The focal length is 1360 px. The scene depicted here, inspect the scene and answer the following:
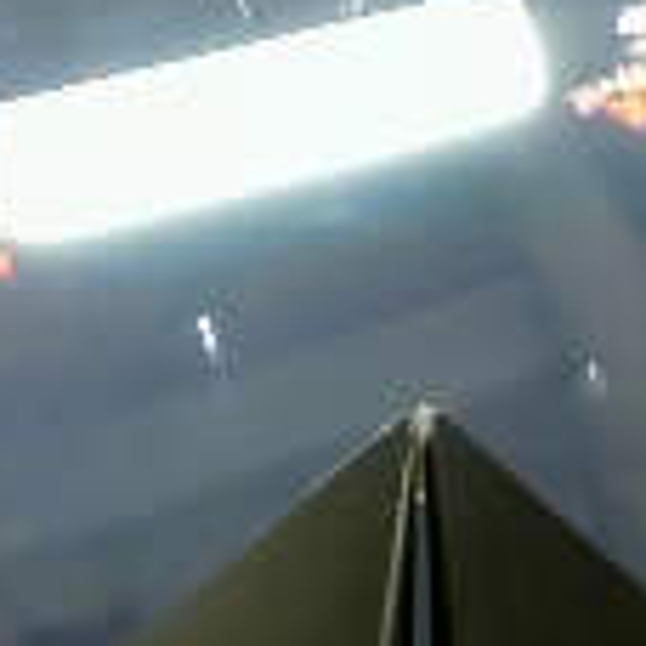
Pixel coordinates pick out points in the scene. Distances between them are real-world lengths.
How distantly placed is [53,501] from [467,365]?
0.150 metres

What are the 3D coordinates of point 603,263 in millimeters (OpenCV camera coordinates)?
(105, -22, 507)

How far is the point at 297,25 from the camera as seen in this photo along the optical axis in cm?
50.5

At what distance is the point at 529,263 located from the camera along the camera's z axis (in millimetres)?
501

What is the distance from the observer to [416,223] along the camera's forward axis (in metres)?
0.496

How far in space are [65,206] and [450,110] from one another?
0.482ft

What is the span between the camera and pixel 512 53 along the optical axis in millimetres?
520

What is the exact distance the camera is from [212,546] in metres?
0.455

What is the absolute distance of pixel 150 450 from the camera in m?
0.458

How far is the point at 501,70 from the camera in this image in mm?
517

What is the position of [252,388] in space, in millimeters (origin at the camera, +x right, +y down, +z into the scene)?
(-24, 22, 470)

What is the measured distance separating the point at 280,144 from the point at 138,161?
0.051 metres

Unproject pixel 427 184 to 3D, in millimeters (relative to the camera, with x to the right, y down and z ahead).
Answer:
(39, -51, 500)

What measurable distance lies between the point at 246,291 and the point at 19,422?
0.288 feet

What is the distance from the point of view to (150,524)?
1.487 feet

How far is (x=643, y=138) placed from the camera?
1.714 ft

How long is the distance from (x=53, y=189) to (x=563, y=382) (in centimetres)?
19.3

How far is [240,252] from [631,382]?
0.495 feet
